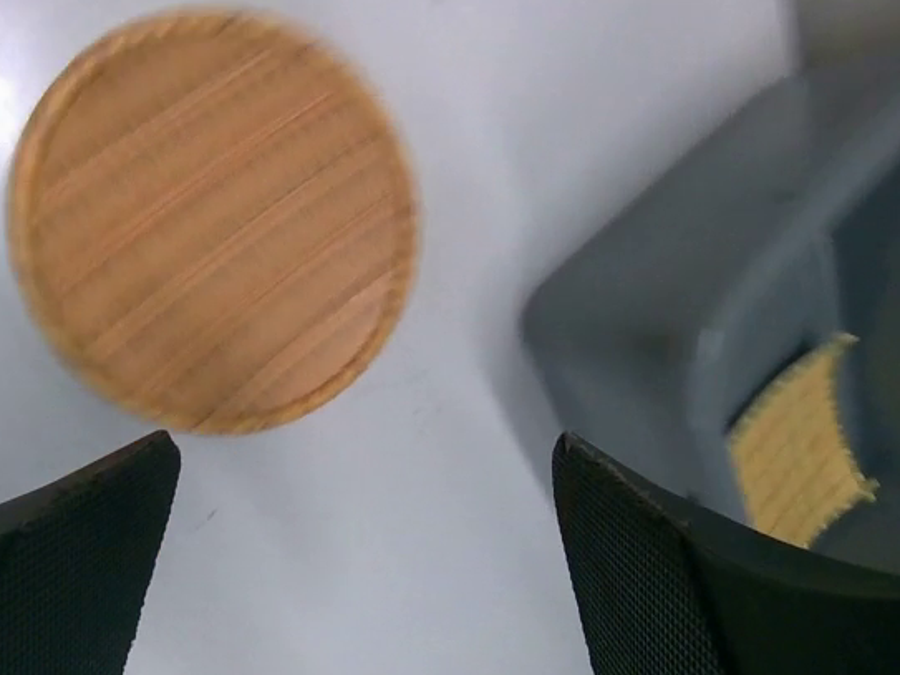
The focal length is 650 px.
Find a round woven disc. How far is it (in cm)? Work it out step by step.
Location: (214, 216)
Edges: (212, 14), (212, 432)
Span in pixels = 432 - 14 = 418 px
Real span ~ 18.2 cm
Depth = focal length * real span / span in pixels = 650 * 18.2 / 418 = 28.3 cm
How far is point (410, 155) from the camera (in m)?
0.344
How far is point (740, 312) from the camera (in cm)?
27.2
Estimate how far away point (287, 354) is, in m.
0.317
